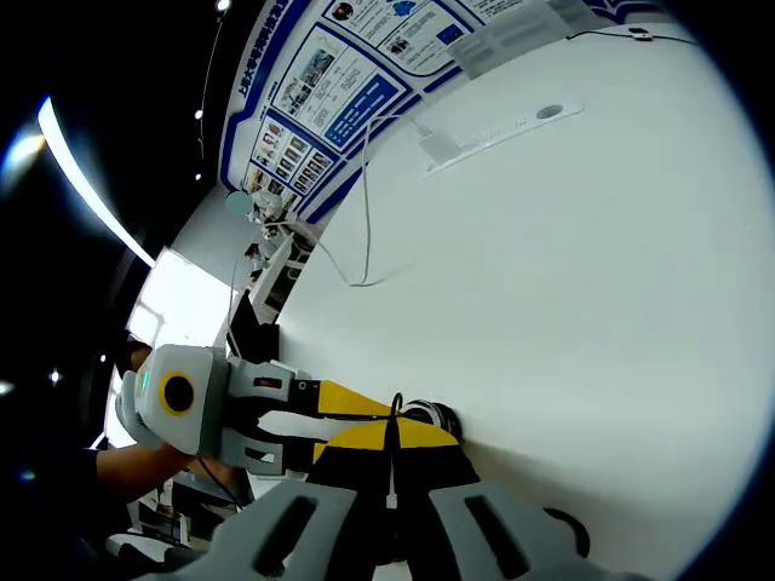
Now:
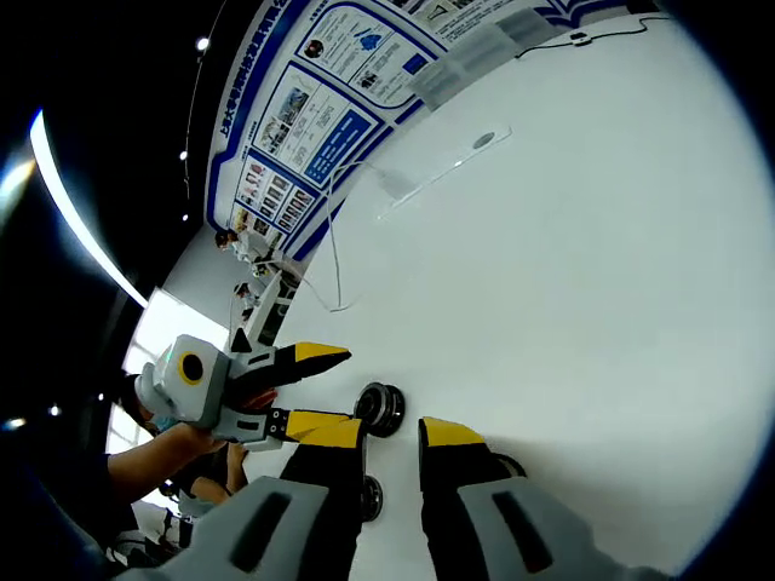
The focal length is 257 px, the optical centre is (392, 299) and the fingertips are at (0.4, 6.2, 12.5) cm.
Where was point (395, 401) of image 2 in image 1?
[450, 424]
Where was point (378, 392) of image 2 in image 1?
[428, 414]
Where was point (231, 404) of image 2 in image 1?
[235, 425]
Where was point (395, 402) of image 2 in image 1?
[450, 425]
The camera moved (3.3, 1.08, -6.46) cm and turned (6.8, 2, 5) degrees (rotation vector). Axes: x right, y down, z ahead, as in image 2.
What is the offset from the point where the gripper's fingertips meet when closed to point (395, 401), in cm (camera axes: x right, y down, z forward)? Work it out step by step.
In image 1: (450, 424)
Lens distortion: too large to triangulate
Estimated depth: about 17.7 cm
Right of the camera: about 0.2 cm
Down from the camera: about 7.4 cm
From the fingertips = (right, down, depth) - fingertips = (0.2, 7.4, 17.7) - (0.4, 6.2, 12.5) = (-0.2, 1.2, 5.2) cm
Between the fingers? no
